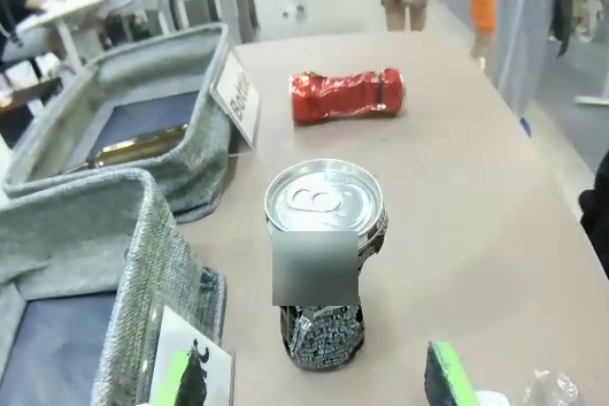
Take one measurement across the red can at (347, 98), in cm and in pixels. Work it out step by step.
Physical span: about 4.6 cm
Edges: (346, 75), (348, 117)
Span in pixels = sqrt((348 - 346)^2 + (117 - 75)^2) = 42 px
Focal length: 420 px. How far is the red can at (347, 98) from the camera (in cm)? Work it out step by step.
Depth = focal length * physical span / span in pixels = 420 * 4.6 / 42 = 46.0 cm
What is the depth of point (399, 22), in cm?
199.0
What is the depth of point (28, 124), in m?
1.66
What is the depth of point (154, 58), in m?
0.52
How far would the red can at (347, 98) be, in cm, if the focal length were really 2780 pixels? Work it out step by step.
Depth = focal length * physical span / span in pixels = 2780 * 4.6 / 42 = 304.5 cm
